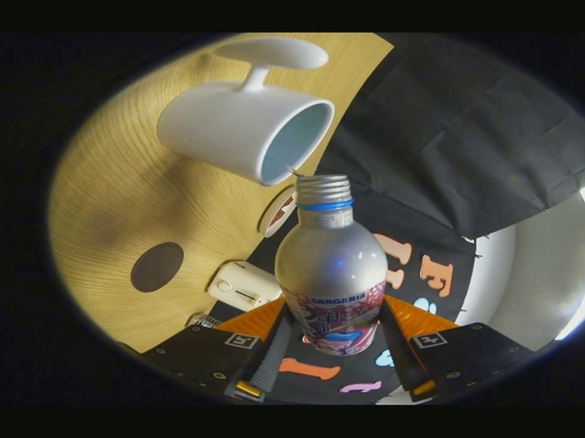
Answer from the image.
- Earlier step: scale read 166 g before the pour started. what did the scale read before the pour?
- The scale read 166 g before the pour started.
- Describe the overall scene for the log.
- A gripper with black and orange fingers holds an open silver bottle with a colorful label, seen through a wide-angle lens. A white mug sits on a light wood surface, along with a dark round disc and a few other small items. Next to it is a black cloth or sheet with colorful letter shapes on it.
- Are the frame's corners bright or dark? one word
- Dark
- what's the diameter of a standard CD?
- A standard CD is 120 mm in diameter.
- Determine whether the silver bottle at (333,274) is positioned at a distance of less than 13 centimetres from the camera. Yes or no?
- yes
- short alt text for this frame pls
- Gripper holding a silver bottle near a white mug
